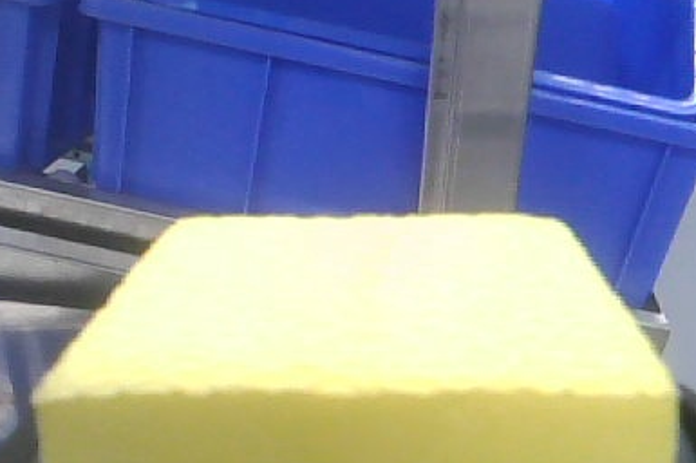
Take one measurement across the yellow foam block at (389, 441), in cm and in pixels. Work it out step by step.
True size: about 5.3 cm
Edges: (38, 441), (677, 441)
Size in the image = 677 - 38 = 639 px
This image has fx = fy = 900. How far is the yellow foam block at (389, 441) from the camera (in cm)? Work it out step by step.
Distance = focal length * true size / size in the image = 900 * 5.3 / 639 = 7.5 cm
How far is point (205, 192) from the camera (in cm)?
68.4
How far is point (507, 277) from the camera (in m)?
0.091
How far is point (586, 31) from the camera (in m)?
0.849
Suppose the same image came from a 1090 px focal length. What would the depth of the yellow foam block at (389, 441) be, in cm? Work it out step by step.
Distance = focal length * true size / size in the image = 1090 * 5.3 / 639 = 9.0 cm
